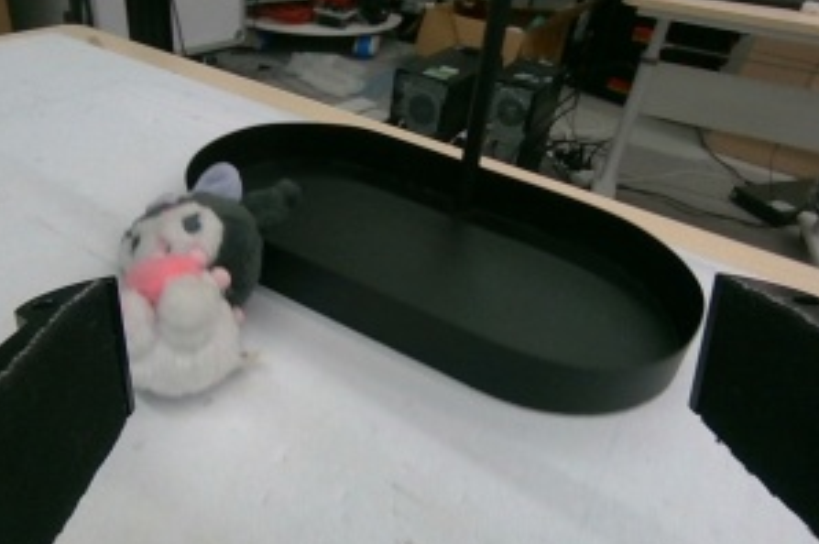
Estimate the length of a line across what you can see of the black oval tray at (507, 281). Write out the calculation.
True span ≈ 29.4 cm
Edges: (192, 166), (679, 353)
Span in the image = sqrt((679 - 192)^2 + (353 - 166)^2) = 522 px
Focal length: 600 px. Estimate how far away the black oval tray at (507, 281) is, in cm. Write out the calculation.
Distance from the camera = focal length * true span / span in the image = 600 * 29.4 / 522 = 33.8 cm
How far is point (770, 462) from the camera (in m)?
0.078
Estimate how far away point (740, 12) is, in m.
1.180
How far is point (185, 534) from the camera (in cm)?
20.2
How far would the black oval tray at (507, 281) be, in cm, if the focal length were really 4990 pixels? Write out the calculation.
Distance from the camera = focal length * true span / span in the image = 4990 * 29.4 / 522 = 281.0 cm
